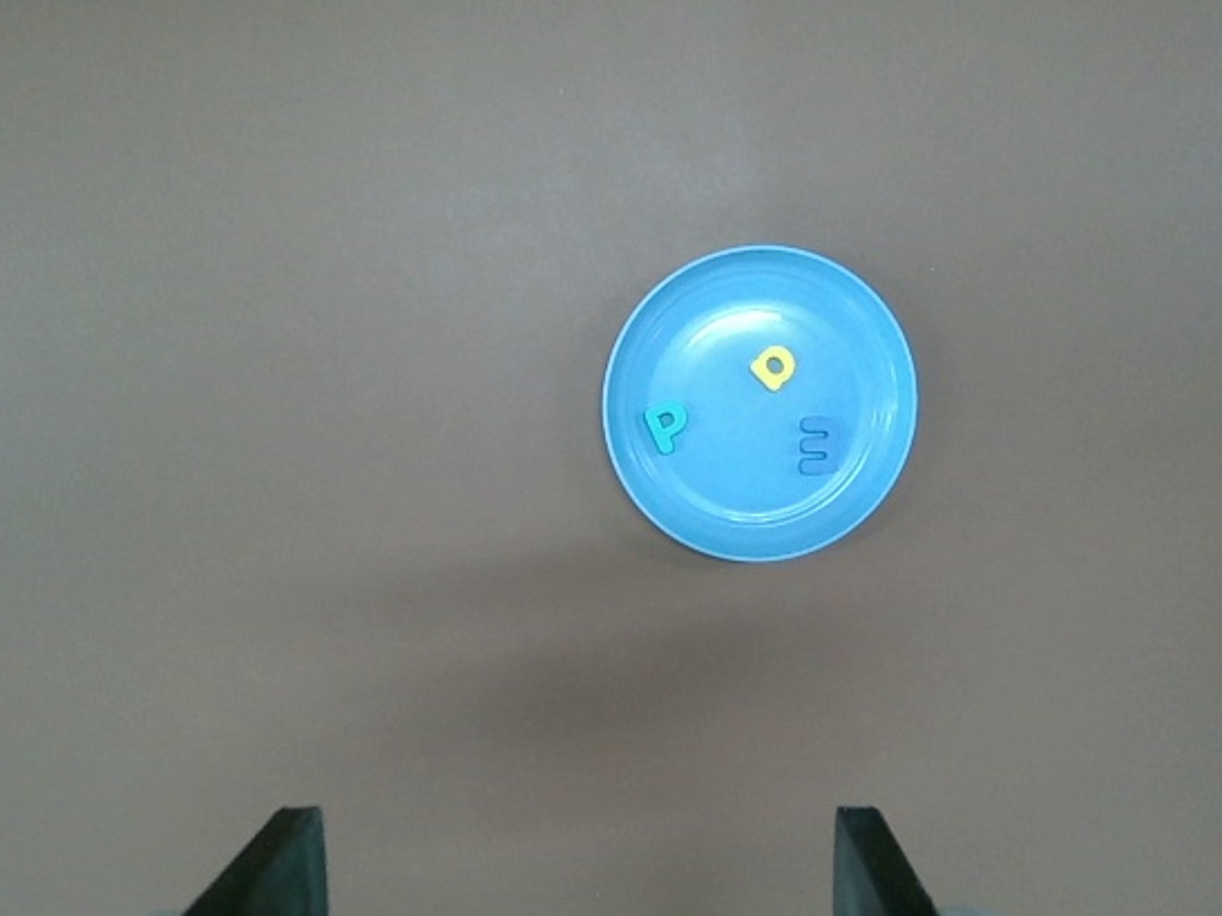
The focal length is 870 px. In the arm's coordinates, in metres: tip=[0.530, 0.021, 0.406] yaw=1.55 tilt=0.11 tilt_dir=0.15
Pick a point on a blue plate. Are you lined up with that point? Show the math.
Blue plate: at (760, 387)
Where the gripper would land: (609, 473)
Offset right in the image ~ 0.098 m
Offset up in the image ~ 0.055 m
Image right, in the arm's axes = (cos(yaw), sin(yaw)) = (cos(1.55), sin(1.55)) = (0.021, 1.000)
Image up, in the arm's axes = (-sin(yaw), cos(yaw)) = (-1.000, 0.021)
Move = offset right * image right + offset up * image up = 0.098 * (0.021, 1.000) + 0.055 * (-1.000, 0.021) = (-0.053, 0.099) m
New position = tip + move = (0.530, 0.021) + (-0.053, 0.099) = (0.477, 0.120) m
Distance to move = sqrt((-0.053)**2 + 0.099**2) = 0.112 m
Lined up (within 0.02 m)? 0.112 >= 0.02, so no
